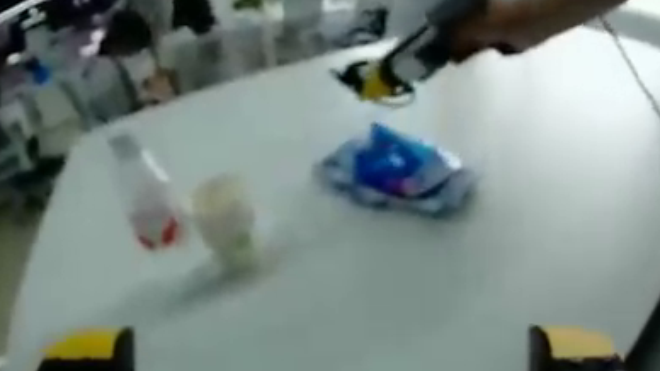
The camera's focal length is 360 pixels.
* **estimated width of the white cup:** 0.055 meters
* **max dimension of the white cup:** 0.101 meters
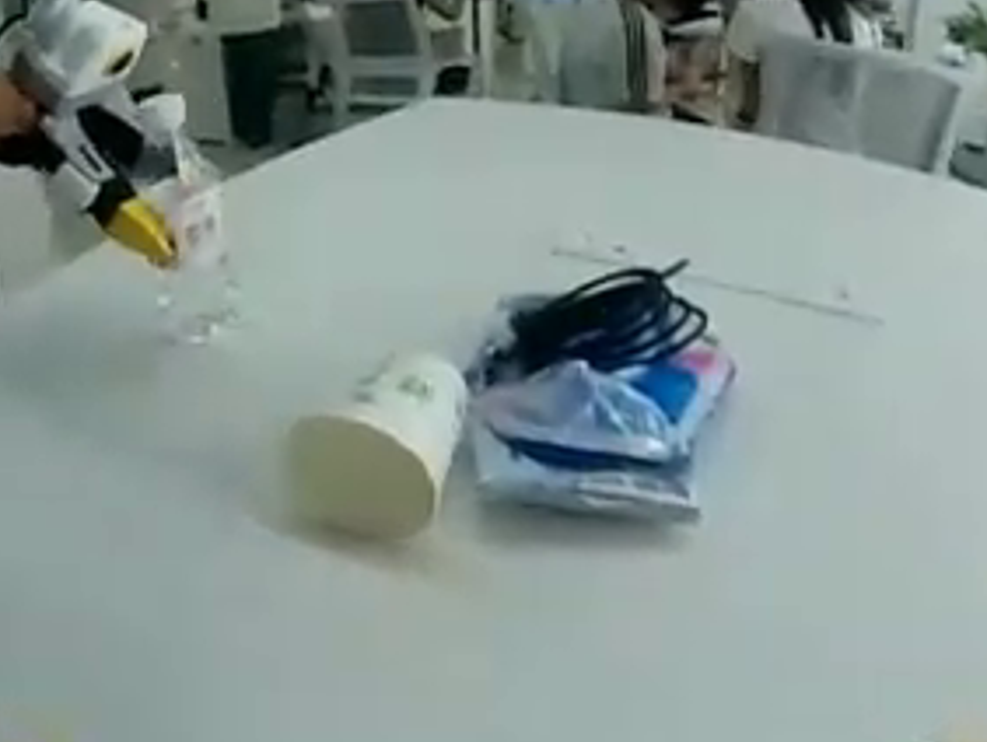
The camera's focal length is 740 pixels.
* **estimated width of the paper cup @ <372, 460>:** 0.068 meters
